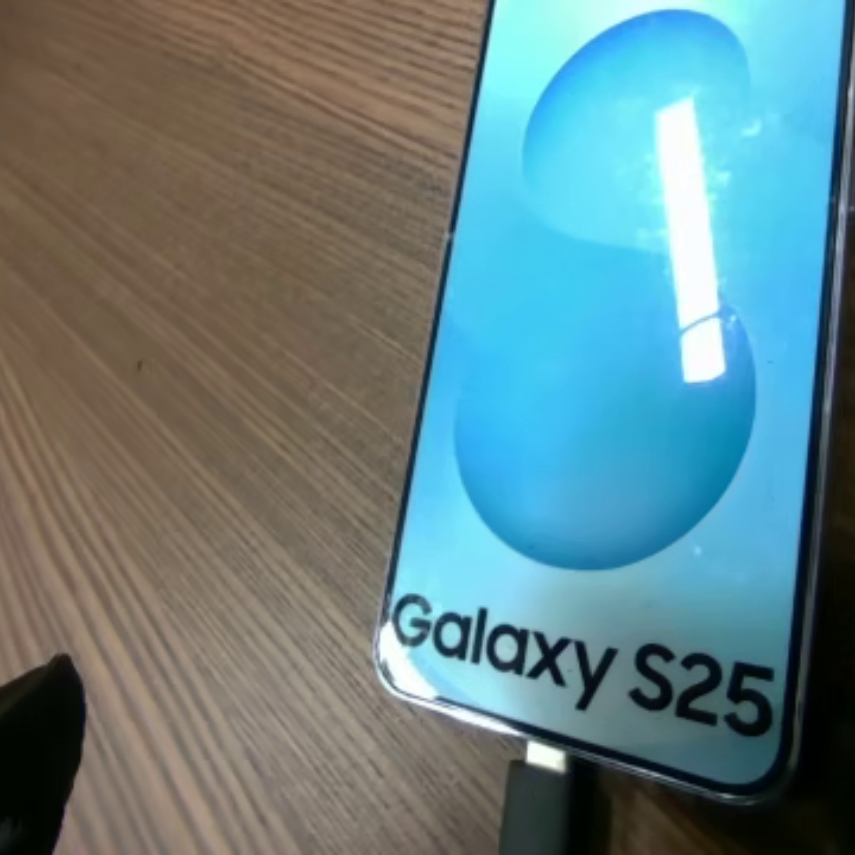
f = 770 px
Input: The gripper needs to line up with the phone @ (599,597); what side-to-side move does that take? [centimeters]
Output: Something like 2.1 cm right.
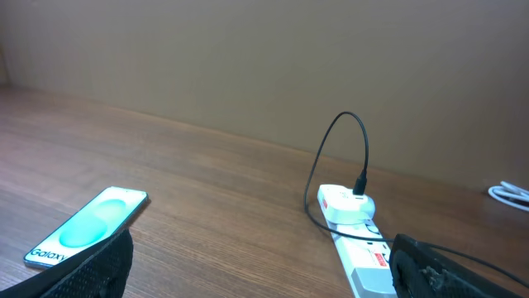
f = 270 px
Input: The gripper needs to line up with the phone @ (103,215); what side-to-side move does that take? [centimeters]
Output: Something like 21.0 cm left.
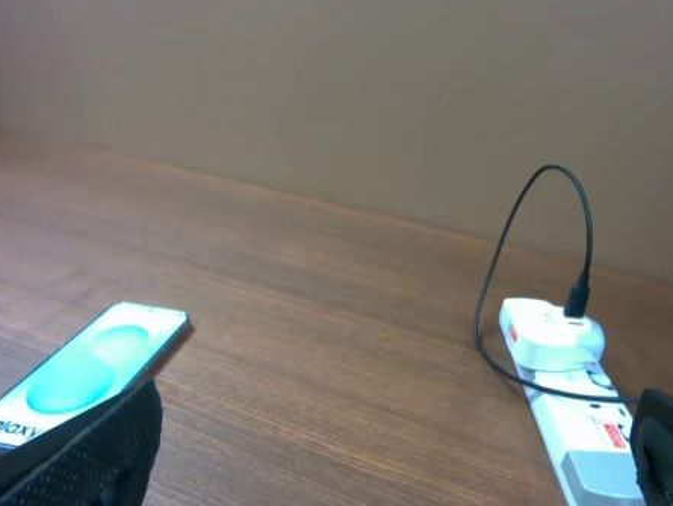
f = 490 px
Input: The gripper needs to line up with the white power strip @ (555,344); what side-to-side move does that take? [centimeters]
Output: Something like 11.2 cm right.
